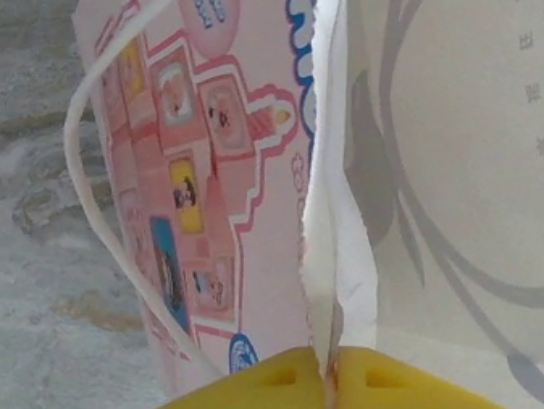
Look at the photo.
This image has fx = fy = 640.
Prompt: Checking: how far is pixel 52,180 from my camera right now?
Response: roughly 38.7 cm

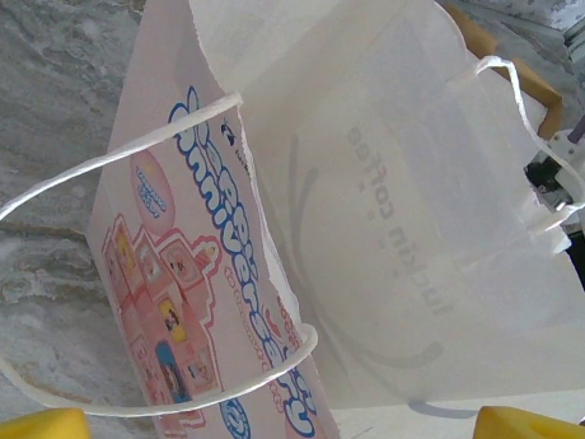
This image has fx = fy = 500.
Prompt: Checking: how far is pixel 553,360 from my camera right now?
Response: roughly 21.1 cm

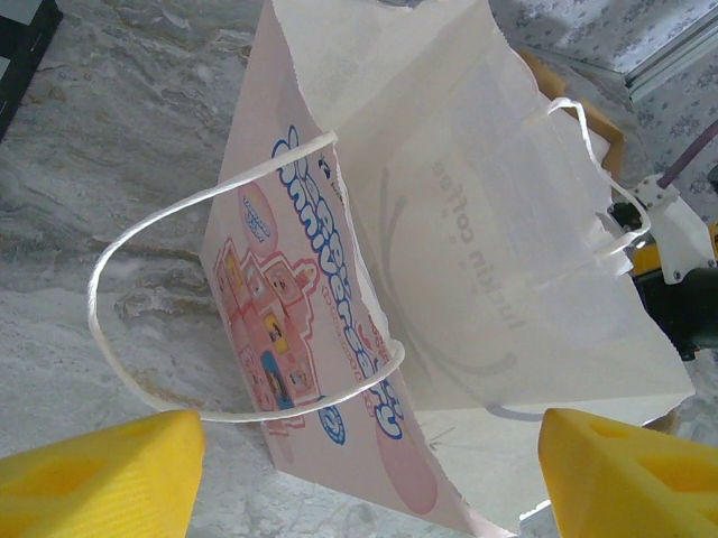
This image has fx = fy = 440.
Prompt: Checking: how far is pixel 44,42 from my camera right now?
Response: roughly 40.6 cm

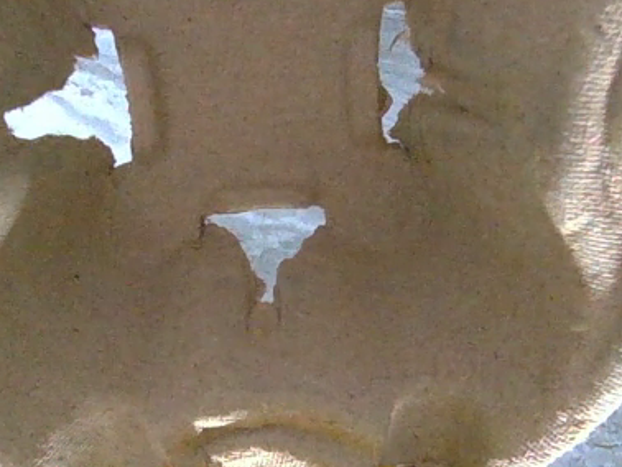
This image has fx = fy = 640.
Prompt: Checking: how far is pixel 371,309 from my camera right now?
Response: roughly 9.9 cm

